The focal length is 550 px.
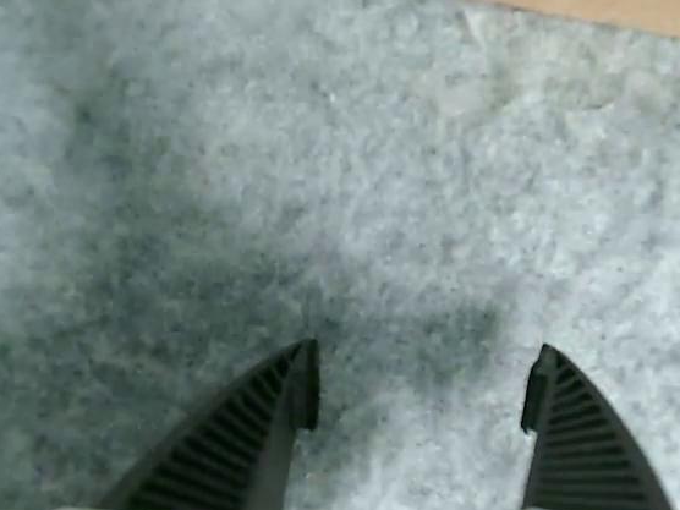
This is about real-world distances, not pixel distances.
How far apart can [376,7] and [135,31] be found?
62 mm

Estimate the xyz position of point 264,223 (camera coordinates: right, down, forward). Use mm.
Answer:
(-18, -8, 135)

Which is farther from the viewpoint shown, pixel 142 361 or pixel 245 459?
pixel 142 361

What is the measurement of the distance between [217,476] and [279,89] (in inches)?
3.66

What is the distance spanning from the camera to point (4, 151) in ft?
0.46

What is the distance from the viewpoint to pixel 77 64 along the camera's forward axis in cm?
14.3

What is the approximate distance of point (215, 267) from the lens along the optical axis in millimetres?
134

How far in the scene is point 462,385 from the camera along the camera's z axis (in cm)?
12.7

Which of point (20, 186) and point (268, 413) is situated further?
point (20, 186)

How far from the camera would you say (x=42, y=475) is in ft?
0.42

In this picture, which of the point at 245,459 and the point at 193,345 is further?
the point at 193,345

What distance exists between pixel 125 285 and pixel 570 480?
10.4 centimetres

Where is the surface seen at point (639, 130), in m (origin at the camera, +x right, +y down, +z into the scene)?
(0.074, -0.031, 0.134)

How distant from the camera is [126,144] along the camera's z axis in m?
0.14

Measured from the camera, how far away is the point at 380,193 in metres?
0.13

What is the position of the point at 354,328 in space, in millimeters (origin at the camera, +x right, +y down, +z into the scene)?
(3, 17, 130)

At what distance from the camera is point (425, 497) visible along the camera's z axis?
124 millimetres

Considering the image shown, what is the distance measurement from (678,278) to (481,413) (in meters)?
0.06

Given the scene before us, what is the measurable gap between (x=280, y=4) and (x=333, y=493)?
0.396ft

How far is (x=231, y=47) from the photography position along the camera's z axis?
142 mm

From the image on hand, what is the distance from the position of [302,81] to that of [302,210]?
0.110 ft
